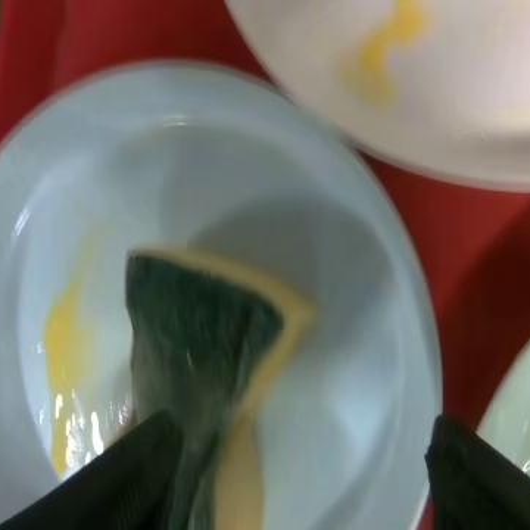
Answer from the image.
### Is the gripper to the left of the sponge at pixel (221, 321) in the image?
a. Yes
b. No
b.

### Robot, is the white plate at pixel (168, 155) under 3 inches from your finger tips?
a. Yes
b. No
b.

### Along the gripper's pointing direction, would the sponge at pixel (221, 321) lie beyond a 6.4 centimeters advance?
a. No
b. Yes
a.

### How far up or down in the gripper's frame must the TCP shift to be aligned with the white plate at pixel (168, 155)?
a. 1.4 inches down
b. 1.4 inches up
b.

